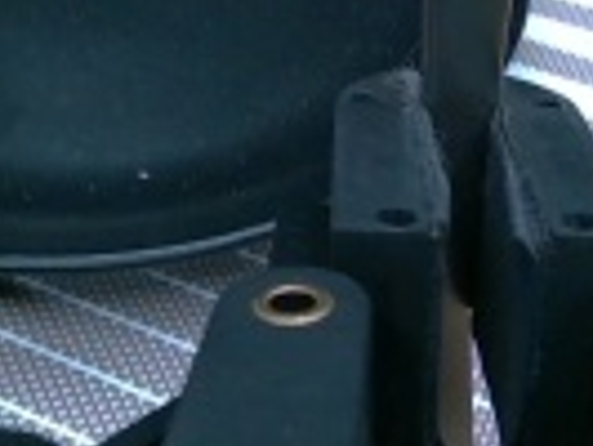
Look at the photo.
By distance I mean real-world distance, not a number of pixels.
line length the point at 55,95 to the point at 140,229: 55 millimeters.
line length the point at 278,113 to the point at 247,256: 37 millimeters.
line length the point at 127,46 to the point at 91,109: 23 millimeters.
